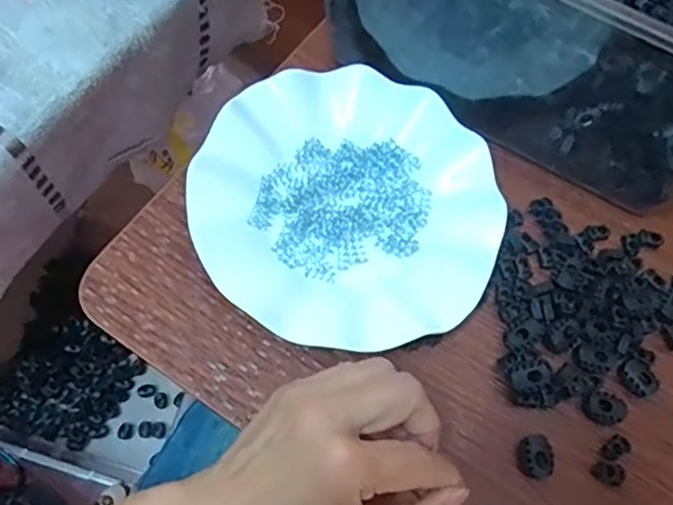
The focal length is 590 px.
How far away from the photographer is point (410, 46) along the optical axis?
0.370 m

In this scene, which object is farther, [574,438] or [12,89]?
[12,89]

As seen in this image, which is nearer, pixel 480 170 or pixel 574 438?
pixel 574 438

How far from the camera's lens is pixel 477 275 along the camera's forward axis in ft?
1.118

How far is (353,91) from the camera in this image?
388 mm

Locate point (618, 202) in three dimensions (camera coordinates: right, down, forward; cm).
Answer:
(18.8, -3.3, 39.1)

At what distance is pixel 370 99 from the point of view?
387 millimetres

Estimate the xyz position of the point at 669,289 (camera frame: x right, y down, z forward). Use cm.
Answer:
(20.6, 2.3, 36.2)

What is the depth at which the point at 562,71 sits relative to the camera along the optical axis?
37.3 centimetres

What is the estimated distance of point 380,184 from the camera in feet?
1.230

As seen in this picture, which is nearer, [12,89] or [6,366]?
[12,89]

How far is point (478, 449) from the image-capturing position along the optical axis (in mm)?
326

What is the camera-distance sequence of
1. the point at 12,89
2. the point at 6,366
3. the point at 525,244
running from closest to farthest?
the point at 525,244
the point at 12,89
the point at 6,366

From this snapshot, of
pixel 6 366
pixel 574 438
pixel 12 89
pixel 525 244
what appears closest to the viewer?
pixel 574 438

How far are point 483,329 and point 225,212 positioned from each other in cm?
16.9

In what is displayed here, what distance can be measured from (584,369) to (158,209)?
0.272m

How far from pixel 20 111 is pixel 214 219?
0.566 ft

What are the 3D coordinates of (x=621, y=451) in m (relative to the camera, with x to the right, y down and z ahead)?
(0.157, 0.109, 0.322)

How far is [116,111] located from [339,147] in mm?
209

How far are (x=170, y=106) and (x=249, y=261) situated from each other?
0.907 ft

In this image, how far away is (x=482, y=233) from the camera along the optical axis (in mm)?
354

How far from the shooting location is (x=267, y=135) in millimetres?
374

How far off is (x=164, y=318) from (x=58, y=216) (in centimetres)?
23.0
